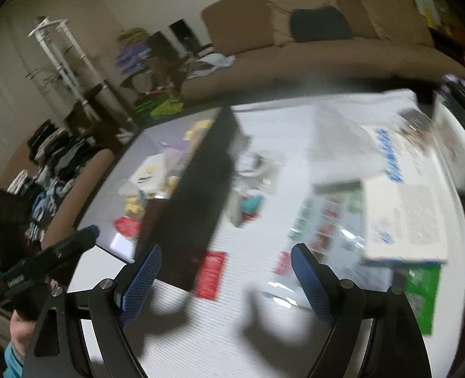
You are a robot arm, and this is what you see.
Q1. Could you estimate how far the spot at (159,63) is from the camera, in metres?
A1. About 1.446 metres

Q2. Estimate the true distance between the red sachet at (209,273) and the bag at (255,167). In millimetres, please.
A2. About 182 millimetres

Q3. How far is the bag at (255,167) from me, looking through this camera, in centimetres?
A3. About 31.6 centimetres

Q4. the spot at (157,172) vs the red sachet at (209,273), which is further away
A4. The spot at (157,172)

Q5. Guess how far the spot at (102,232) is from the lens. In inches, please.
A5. About 14.4 inches

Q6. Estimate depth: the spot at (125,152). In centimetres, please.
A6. About 42.8 centimetres

